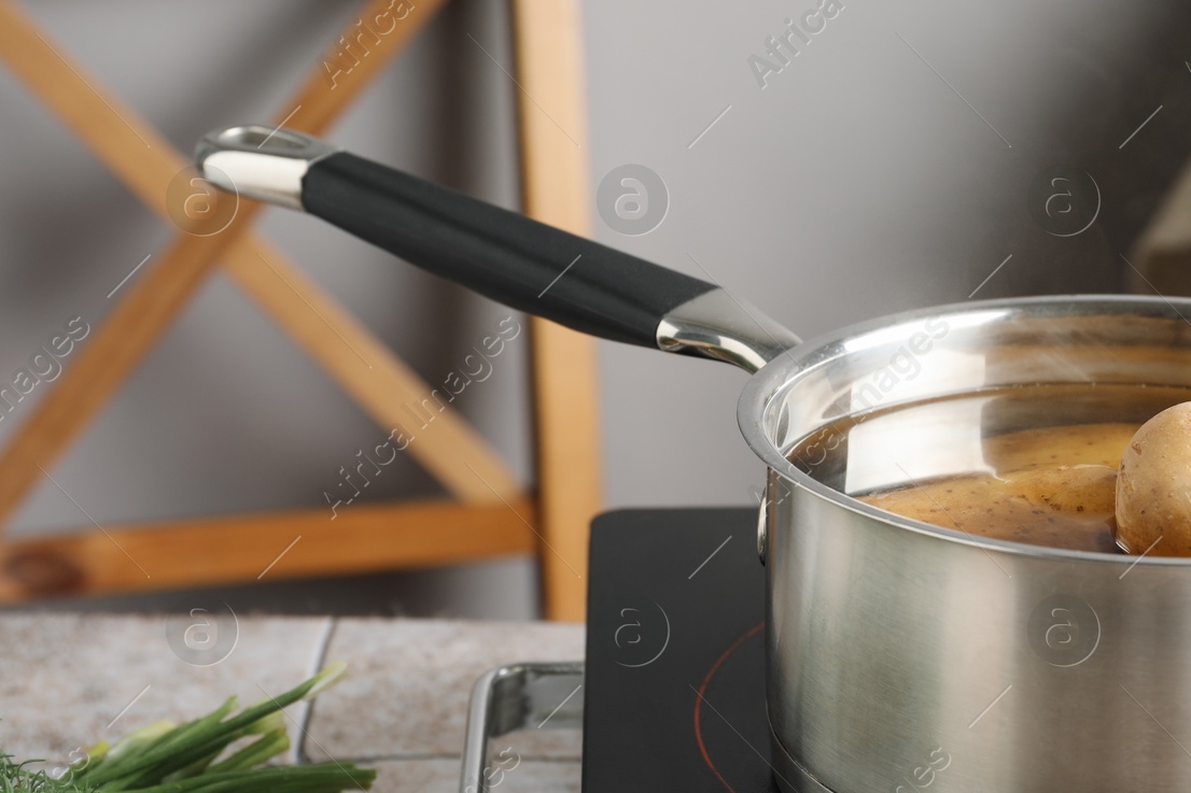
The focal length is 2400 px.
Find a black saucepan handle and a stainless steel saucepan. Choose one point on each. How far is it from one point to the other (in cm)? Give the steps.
Black saucepan handle: at (492, 250), depth ≈ 59.1 cm
Stainless steel saucepan: at (1066, 645), depth ≈ 45.4 cm
Difference across the image ≈ 15.4 cm
Depth difference = 59.1 - 45.4 = 13.7 cm
Straight-line distance = √(difference across the image² + depth difference²) = √(15.4² + 13.7²) = 20.6 cm
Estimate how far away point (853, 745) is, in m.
0.493
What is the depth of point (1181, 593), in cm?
44.7
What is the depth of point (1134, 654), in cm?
45.3
